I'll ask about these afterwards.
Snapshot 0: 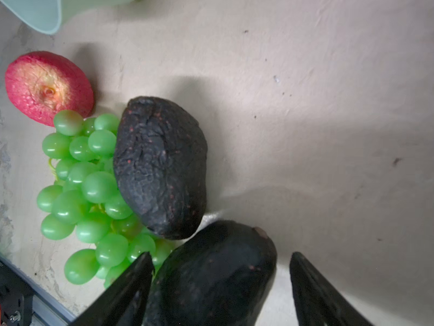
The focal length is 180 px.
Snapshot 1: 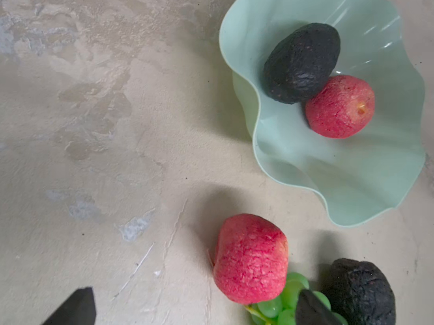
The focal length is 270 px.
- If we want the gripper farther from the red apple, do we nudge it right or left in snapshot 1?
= left
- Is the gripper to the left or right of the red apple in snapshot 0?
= right
